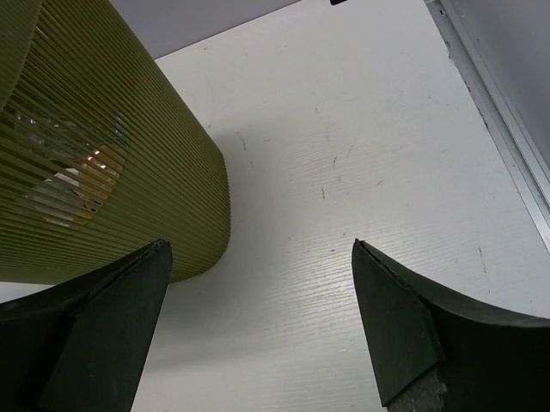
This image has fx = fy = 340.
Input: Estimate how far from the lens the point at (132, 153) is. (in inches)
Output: 9.5 in
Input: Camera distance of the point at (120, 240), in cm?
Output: 26.4 cm
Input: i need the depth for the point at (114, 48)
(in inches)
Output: 9.4 in
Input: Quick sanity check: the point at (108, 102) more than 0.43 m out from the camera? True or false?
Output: false
